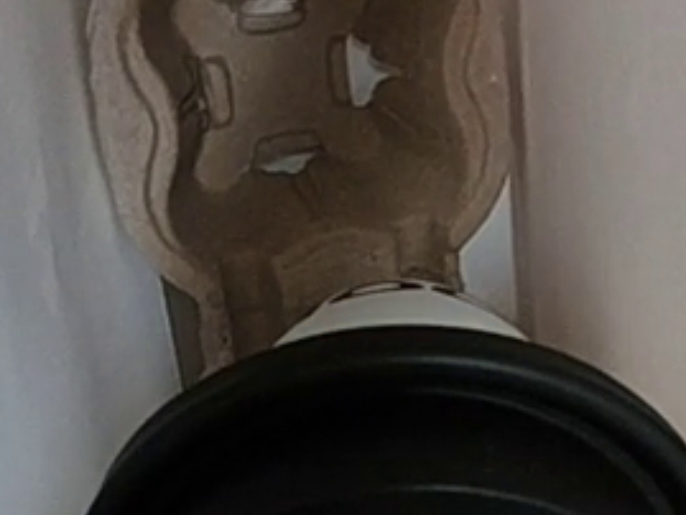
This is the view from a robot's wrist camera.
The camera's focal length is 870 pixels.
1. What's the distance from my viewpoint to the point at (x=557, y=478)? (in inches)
3.2 inches
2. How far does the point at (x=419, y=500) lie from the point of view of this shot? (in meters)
0.077 meters
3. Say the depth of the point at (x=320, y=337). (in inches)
3.7 inches
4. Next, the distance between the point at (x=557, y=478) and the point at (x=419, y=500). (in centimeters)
1.4 centimeters
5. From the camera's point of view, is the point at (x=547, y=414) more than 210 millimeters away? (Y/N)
N
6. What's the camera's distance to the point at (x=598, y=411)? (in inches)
3.5 inches
